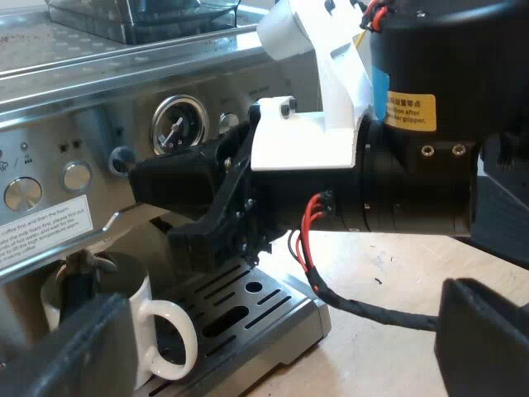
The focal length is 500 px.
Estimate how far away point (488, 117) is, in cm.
19.0
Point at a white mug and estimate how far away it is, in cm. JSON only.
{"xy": [131, 281], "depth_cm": 39.4}
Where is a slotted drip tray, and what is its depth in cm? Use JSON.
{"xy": [256, 322], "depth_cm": 49.0}
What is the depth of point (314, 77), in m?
0.407
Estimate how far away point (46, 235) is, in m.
0.283
